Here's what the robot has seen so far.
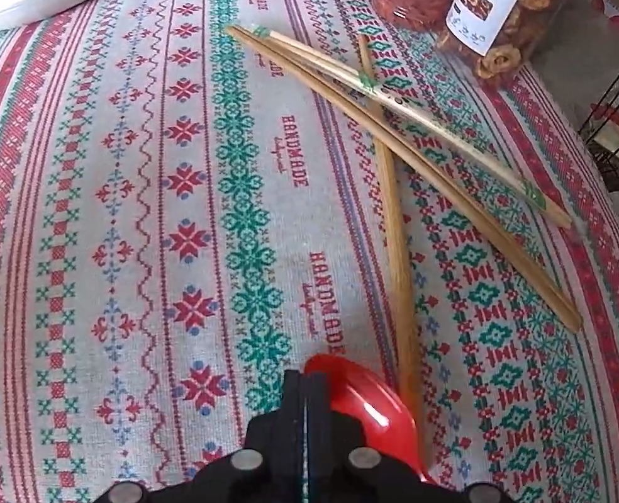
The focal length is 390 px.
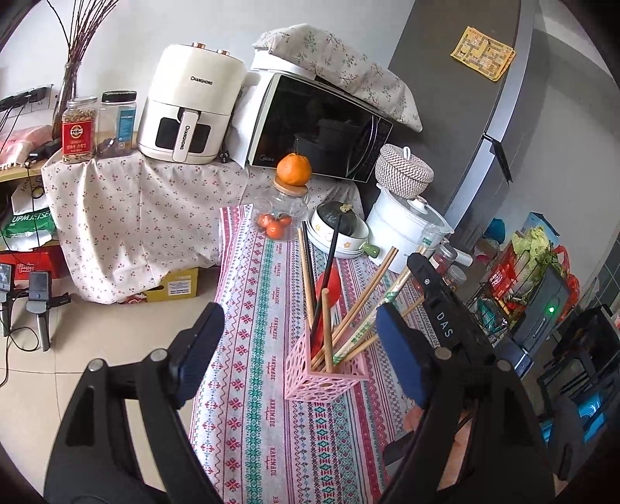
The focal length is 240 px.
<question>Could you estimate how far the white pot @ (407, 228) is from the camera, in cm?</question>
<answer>54.5 cm from the camera.</answer>
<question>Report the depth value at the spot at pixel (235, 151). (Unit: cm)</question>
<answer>59.8 cm.</answer>
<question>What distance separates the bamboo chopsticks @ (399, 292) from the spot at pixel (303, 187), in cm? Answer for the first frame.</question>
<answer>Just about 5.9 cm.</answer>
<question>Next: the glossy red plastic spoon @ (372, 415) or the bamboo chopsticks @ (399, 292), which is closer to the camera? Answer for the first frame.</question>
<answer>the glossy red plastic spoon</answer>
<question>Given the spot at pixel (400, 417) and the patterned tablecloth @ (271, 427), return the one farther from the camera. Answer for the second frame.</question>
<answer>The spot at pixel (400, 417) is further.</answer>
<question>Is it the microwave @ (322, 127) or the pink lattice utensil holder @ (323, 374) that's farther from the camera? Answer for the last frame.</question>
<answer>That would be the microwave.</answer>
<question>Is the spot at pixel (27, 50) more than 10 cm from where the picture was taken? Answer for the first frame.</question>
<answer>yes</answer>
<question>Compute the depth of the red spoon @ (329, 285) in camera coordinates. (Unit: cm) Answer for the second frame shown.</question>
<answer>Roughly 25.1 cm.</answer>
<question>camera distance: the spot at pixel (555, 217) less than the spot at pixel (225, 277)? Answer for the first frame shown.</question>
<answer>no</answer>
